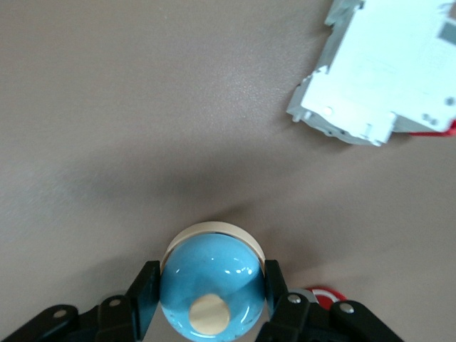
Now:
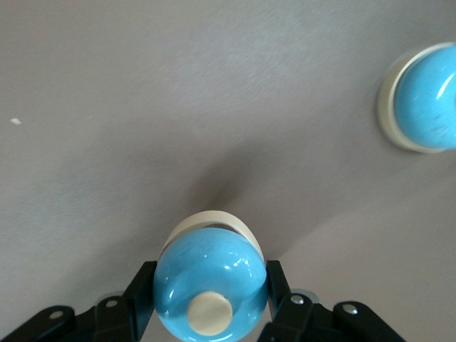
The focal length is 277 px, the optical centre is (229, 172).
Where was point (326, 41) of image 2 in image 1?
[106, 173]
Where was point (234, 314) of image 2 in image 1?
moved
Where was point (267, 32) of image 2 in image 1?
[44, 151]
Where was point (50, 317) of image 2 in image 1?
on the gripper
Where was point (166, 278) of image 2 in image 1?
moved
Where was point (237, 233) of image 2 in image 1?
moved
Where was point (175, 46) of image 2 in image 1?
out of view
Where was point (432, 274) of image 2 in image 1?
out of view
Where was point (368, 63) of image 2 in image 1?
[149, 203]
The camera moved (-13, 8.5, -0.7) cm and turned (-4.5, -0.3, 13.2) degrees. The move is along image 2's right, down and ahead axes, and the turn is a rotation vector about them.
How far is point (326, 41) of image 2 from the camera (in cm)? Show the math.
Match in image 1: (106, 173)
Lens distortion: small
With the camera's turn undone = (106, 173) rotated by (4.5, 0.3, -13.2) degrees = (109, 179)
Disparity in x = 109 − 326 = -217 px
Pixels from centre = 109 − 229 = -120 px
Depth = (focal length × move right − pixels from centre × move ahead) / disparity = (277 × (-13) − (-120) × (-0.7)) / (-217) = (-3601 − 84) / (-217) = -3685 / (-217) = 17.0 cm
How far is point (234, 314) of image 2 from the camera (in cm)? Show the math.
Match in image 1: it moved, so can't triangulate
Depth by eye ≈ 12.4 cm
